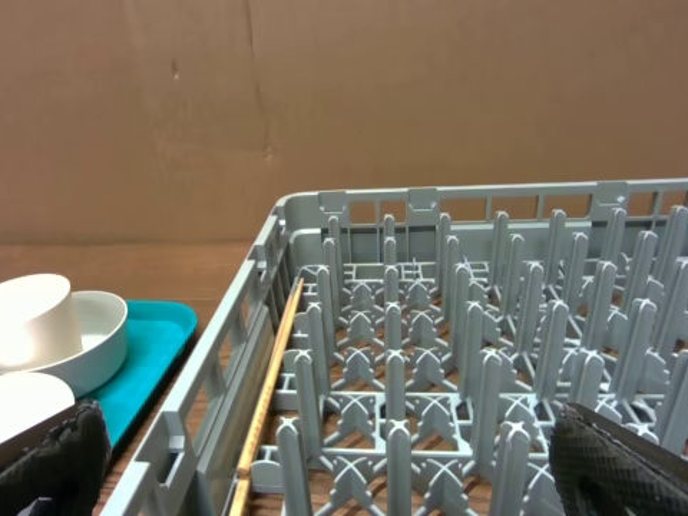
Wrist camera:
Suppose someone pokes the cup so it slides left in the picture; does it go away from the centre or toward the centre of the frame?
away from the centre
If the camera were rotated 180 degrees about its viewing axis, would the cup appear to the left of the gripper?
no
